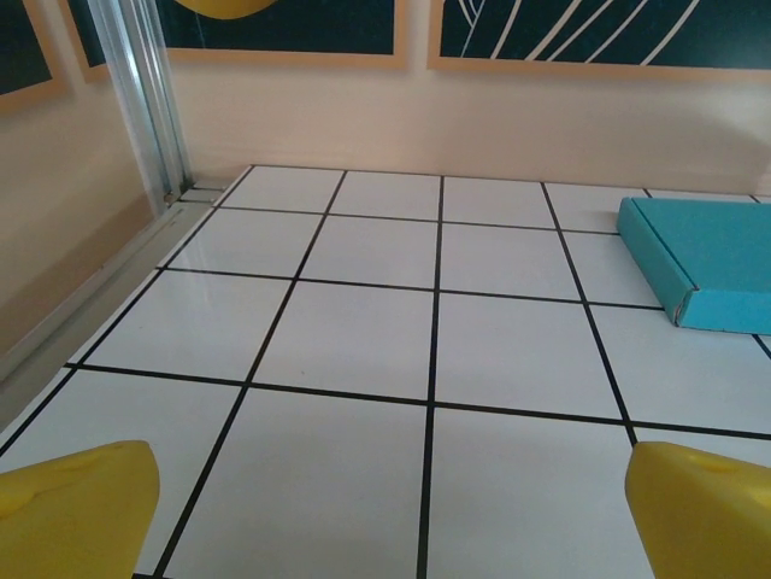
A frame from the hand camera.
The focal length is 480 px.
Along the approach vector, what's the offset from the TCP to the box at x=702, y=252? (in centimetres)
Answer:
22.9 centimetres.
how far sideways is the box from the tool tip
(in centimetres)
Answer:
Right: 21.2 centimetres.
